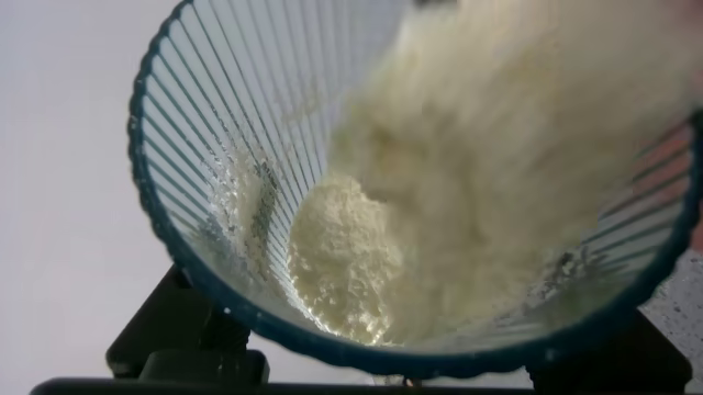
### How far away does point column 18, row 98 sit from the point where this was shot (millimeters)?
338 mm

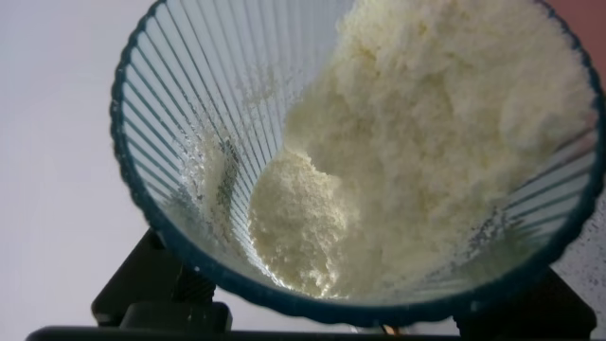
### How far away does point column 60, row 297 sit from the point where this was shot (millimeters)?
342 mm

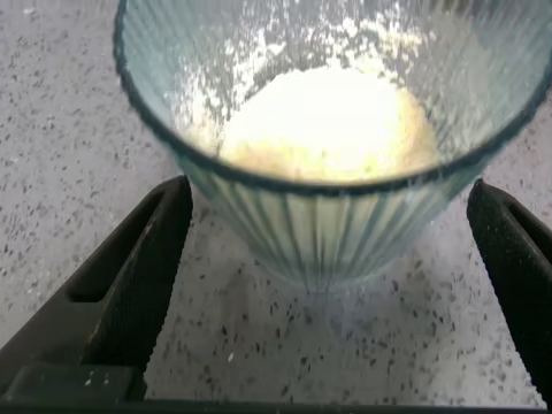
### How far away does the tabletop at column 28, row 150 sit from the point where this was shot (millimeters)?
201 mm

